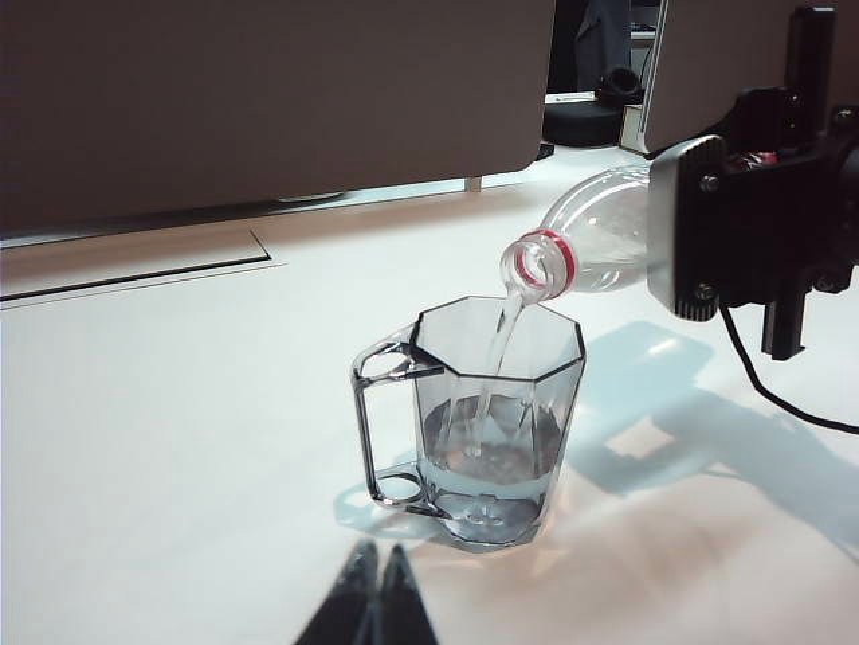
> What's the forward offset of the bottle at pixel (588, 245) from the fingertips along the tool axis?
21.7 cm
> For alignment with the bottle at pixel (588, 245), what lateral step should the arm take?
right by 8.0 cm
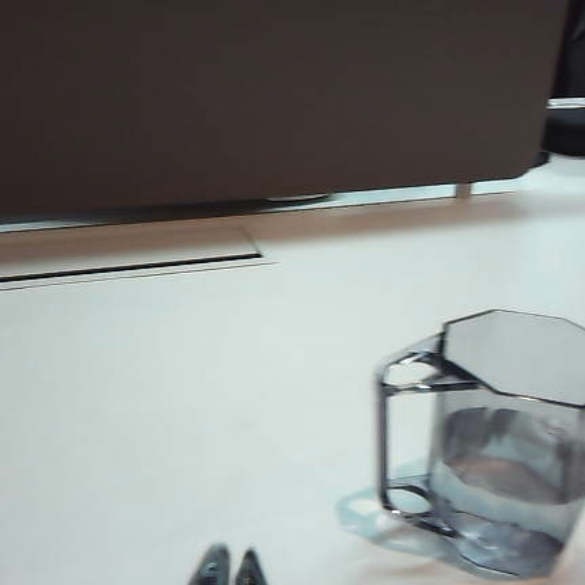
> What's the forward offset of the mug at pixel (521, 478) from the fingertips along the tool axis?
13.5 cm
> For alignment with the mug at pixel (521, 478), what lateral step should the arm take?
right by 10.5 cm
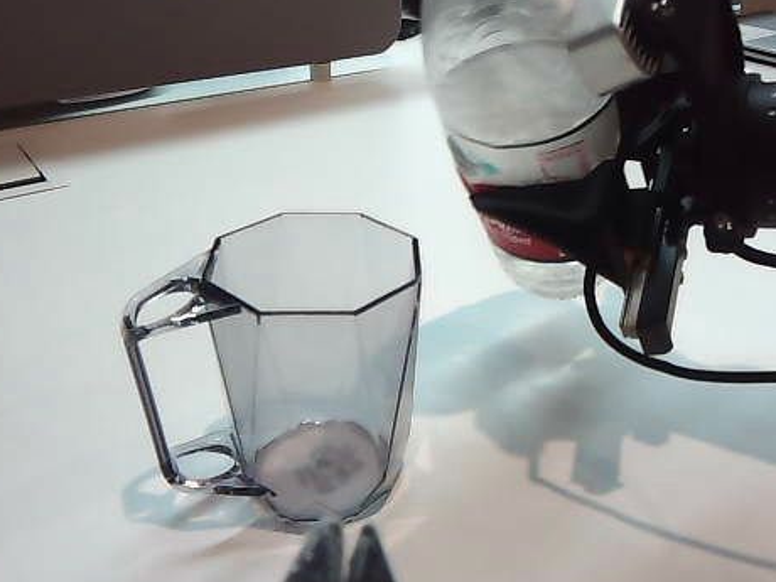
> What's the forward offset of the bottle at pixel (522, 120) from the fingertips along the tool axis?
21.8 cm
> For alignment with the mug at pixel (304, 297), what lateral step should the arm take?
left by 4.2 cm
